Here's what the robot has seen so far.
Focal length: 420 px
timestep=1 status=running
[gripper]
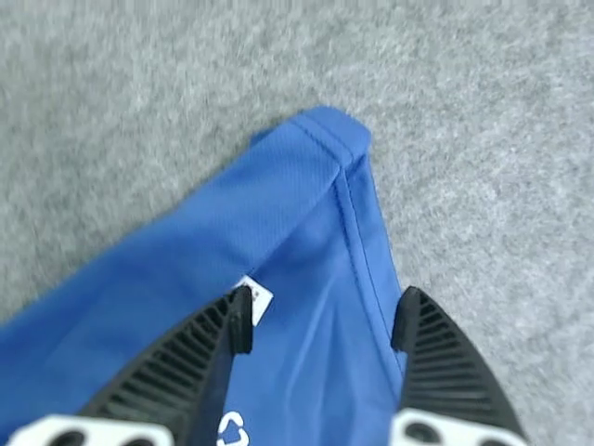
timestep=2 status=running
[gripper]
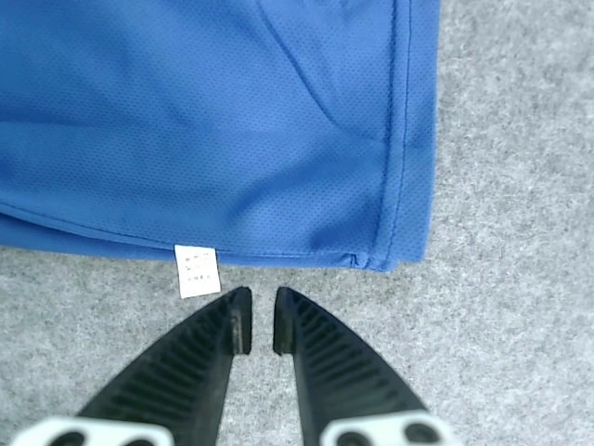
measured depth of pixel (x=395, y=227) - 158 millimetres.
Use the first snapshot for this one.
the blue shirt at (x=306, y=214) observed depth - 172 millimetres.
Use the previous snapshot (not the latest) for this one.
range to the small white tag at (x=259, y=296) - 179 millimetres.
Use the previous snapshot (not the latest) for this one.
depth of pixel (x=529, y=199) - 166 millimetres.
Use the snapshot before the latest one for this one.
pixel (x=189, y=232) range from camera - 177 millimetres.
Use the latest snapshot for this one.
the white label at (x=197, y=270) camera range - 165 millimetres.
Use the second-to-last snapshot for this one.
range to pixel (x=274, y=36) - 185 millimetres.
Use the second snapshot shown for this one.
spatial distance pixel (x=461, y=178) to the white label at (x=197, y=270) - 112 millimetres.
